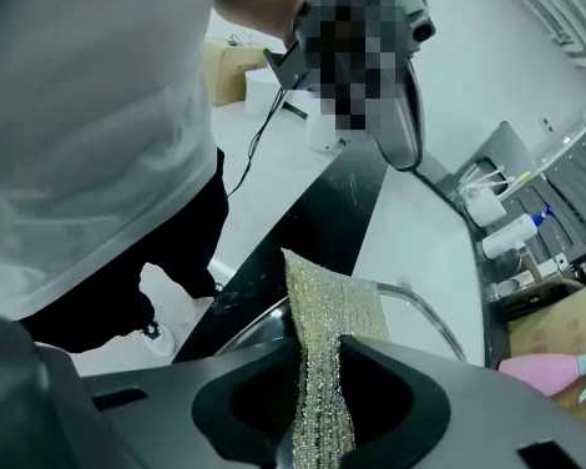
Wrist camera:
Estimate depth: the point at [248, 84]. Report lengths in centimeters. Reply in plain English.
The camera is separated from the point at [248, 84] by 164.1 cm.
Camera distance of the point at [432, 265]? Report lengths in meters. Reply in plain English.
The distance from the camera to the point at [432, 265] is 0.237 m.
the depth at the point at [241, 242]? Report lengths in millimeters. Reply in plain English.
Looking through the camera, the point at [241, 242] is about 1127 mm away.
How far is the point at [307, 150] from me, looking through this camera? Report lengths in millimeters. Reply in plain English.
The point at [307, 150] has a depth from the camera of 1790 mm.
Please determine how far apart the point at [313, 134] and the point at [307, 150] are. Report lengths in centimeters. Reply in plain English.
The real-world distance between the point at [313, 134] and the point at [307, 150] is approximately 17.0 cm.
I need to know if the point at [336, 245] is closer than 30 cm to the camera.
Yes
